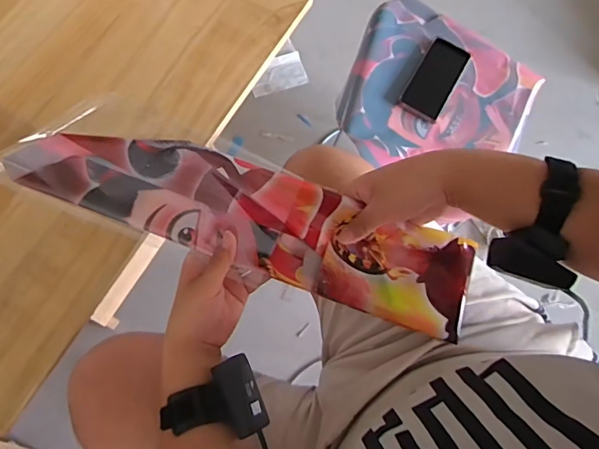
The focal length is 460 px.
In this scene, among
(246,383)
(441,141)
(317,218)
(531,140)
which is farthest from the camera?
(531,140)

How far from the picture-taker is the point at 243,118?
4.110 ft

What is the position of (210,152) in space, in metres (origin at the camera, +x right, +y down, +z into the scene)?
(-0.089, -0.072, 0.450)

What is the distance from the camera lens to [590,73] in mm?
1393

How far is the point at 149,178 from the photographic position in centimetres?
45.2

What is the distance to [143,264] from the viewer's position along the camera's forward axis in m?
1.079

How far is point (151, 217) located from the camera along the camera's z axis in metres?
0.466

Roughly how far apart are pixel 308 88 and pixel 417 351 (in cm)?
96.2

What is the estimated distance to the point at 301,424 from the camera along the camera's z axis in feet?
1.735

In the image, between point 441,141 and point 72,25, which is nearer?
point 72,25

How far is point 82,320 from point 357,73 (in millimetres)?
611

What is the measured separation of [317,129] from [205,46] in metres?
0.594

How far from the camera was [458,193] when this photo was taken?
47.0cm

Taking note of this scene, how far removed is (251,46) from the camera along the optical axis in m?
0.703

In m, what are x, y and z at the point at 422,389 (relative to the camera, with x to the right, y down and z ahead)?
(0.115, 0.156, 0.447)

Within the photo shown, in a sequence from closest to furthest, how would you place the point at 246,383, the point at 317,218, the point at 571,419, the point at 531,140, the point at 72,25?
the point at 571,419 < the point at 246,383 < the point at 317,218 < the point at 72,25 < the point at 531,140

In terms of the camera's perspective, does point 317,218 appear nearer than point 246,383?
No

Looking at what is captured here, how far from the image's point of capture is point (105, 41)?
672mm

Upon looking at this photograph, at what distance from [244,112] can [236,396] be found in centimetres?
95.6

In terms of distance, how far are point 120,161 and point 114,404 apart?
0.266 m

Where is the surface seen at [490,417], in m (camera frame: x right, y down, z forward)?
(0.148, 0.151, 0.373)

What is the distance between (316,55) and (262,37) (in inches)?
25.71
